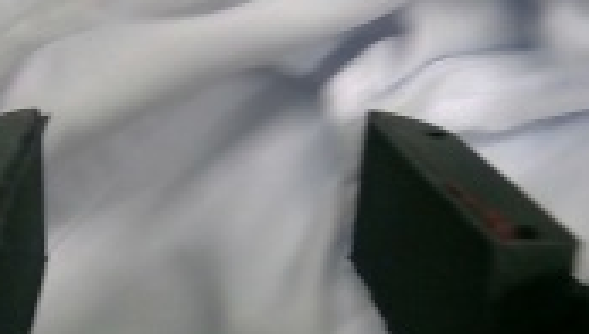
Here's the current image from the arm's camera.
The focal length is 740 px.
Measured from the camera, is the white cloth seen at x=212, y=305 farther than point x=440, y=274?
yes
